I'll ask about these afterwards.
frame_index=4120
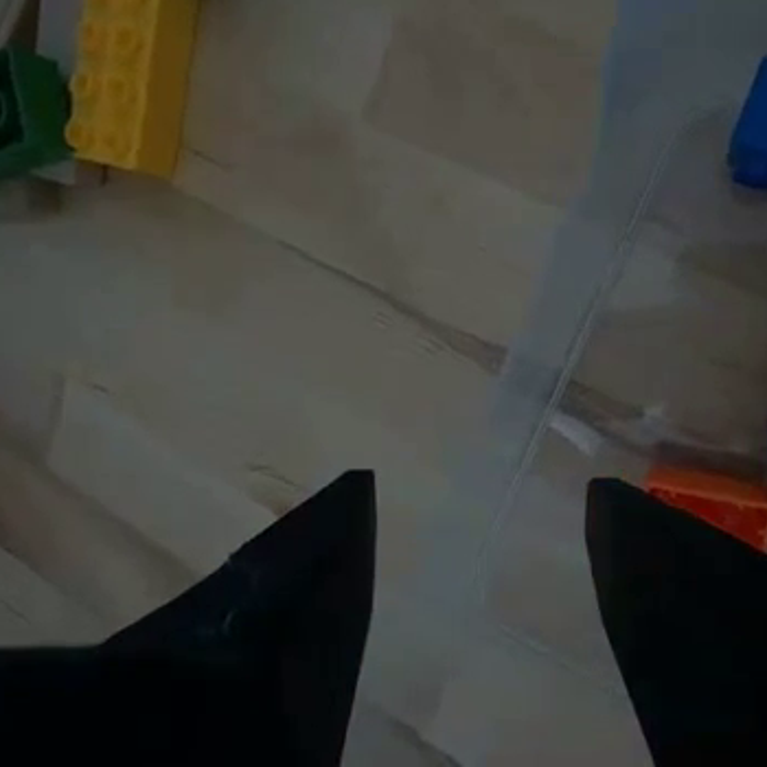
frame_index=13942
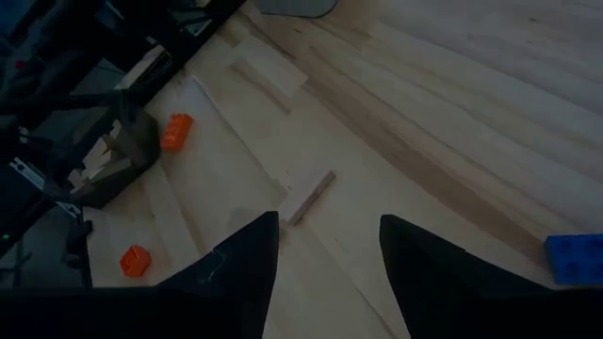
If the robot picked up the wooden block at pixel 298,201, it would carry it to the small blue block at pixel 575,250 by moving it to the right in the frame.
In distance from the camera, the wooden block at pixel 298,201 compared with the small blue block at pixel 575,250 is farther.
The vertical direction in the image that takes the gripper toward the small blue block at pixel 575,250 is down.
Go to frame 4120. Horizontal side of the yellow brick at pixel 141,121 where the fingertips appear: right
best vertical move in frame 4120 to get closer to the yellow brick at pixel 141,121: up
